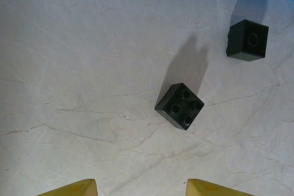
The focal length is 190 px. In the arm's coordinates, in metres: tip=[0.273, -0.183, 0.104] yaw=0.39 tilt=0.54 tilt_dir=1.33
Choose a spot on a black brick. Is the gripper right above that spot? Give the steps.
Black brick: at (180, 105)
Where the gripper would land: (109, 154)
Error right in the image ≈ 0.060 m
Error up in the image ≈ 0.043 m
Image right, in the arm's axes = (cos(yaw), sin(yaw)) = (cos(0.39), sin(0.39)) = (0.925, 0.380)
Image up, in the arm's axes = (-sin(yaw), cos(yaw)) = (-0.380, 0.925)
Move = error right × image right + error up × image up = 0.060 × (0.925, 0.380) + 0.043 × (-0.380, 0.925) = (0.039, 0.063) m
Goal = tip + move = (0.273, -0.183) + (0.039, 0.063) = (0.312, -0.120) m
Distance to move = √(0.039² + 0.063²) = 0.074 m
Lined up (within 0.02 m)? 0.074 ≥ 0.02, so no
